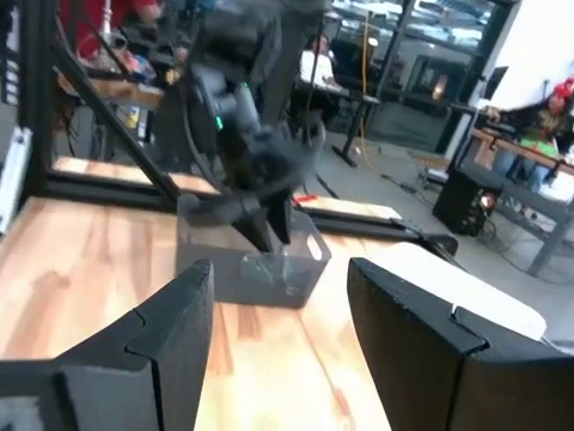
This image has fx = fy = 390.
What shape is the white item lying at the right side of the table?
It is flat and roughly rectangular with rounded corners.
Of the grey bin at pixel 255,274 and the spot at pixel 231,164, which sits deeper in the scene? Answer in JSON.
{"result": "grey bin at pixel 255,274"}
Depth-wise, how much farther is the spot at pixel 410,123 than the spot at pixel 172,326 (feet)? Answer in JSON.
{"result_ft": 17.8}
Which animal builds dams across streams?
The beaver.
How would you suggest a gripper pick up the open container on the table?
Pinch one of its upper rims.
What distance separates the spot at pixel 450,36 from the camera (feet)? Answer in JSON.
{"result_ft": 16.6}
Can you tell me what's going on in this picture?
A blurry black robot arm reaches into an open grey bin on a wooden table, seen from between two dark gripper fingers in a busy workshop.
